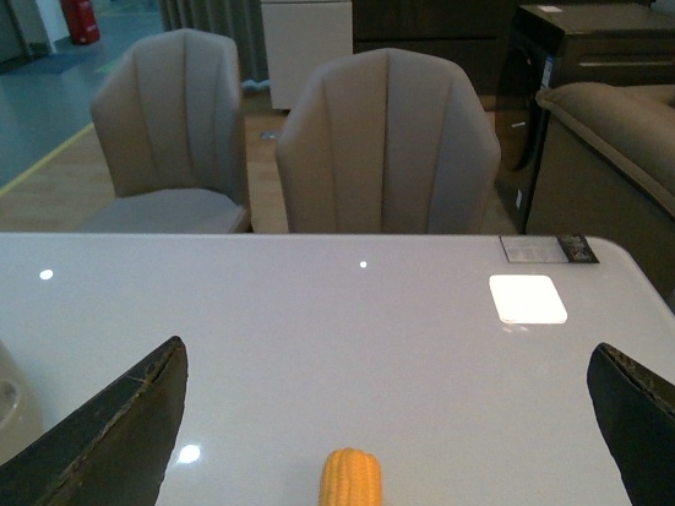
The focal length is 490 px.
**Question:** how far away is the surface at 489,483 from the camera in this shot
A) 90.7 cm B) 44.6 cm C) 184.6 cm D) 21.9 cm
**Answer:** B) 44.6 cm

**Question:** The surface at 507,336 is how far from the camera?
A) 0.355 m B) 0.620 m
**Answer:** B) 0.620 m

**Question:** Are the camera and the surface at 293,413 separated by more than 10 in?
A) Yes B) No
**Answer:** A) Yes

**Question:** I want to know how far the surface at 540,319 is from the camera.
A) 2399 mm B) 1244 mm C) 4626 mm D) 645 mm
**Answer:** D) 645 mm

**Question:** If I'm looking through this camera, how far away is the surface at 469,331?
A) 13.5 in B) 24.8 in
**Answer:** B) 24.8 in

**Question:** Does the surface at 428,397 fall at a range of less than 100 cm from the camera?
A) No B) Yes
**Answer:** B) Yes

